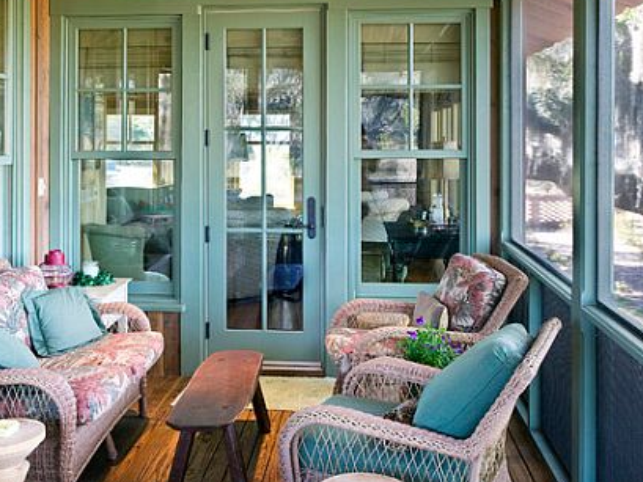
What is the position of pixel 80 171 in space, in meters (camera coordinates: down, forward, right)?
(-0.45, 5.50, -1.58)

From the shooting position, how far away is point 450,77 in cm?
535

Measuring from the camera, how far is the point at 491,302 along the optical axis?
4.15 meters

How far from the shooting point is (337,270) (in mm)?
5405

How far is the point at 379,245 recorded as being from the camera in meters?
5.47

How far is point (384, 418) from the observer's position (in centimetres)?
295

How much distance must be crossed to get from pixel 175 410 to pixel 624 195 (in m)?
1.89

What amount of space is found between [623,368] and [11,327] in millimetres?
2641

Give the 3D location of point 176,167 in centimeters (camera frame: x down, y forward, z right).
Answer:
(-48, 544, -94)

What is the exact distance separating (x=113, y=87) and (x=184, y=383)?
1.96m

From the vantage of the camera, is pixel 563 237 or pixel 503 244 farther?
pixel 503 244

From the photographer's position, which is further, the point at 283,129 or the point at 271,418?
the point at 283,129

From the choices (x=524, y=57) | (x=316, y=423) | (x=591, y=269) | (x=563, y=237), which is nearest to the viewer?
(x=316, y=423)

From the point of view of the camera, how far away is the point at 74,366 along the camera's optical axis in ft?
12.5

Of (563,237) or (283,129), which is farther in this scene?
(283,129)

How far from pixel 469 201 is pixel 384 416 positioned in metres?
2.58

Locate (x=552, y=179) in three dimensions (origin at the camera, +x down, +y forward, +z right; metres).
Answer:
(-0.30, 4.20, 1.13)

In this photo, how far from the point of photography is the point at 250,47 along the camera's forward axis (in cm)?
541

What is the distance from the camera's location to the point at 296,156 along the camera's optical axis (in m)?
5.46

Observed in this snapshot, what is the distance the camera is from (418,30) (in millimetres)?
5336

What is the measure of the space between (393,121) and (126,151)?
174cm

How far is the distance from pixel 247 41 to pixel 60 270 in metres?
1.87

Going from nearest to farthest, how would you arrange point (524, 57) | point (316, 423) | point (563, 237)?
point (316, 423) < point (563, 237) < point (524, 57)
